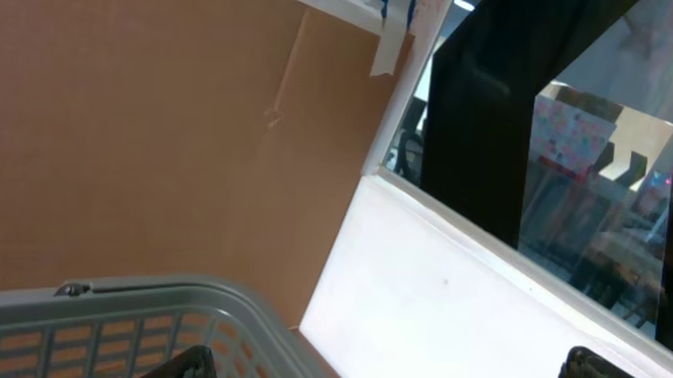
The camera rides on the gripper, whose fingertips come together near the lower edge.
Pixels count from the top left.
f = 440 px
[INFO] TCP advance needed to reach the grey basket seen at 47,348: 211 mm
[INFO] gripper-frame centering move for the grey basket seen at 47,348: left: 287 mm, then down: 192 mm
